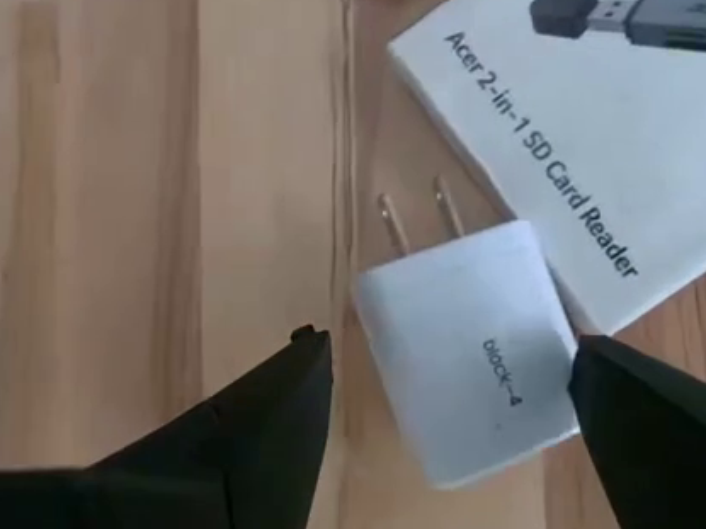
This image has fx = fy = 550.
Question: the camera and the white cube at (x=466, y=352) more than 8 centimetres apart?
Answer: yes

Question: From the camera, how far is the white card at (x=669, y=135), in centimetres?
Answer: ~11.2 centimetres

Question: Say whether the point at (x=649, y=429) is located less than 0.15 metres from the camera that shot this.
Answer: yes

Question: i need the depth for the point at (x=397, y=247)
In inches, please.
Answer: ~5.5 inches

